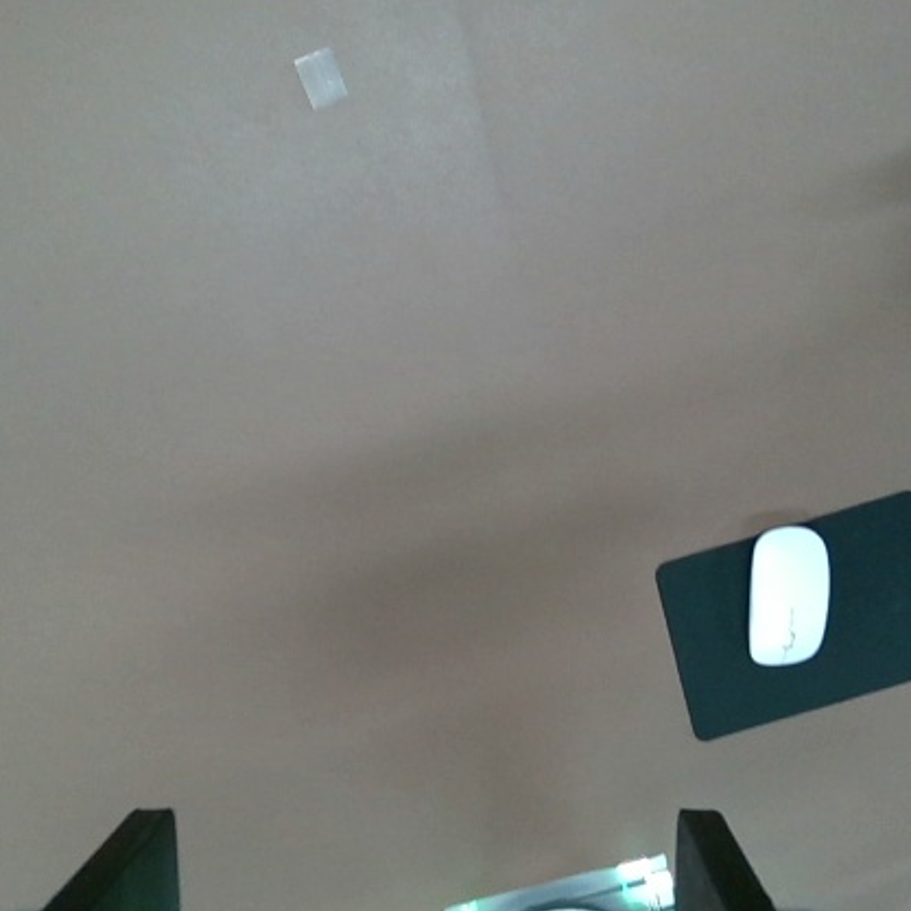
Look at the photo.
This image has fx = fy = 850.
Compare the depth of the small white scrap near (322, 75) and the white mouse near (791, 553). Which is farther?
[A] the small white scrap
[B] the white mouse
[B]
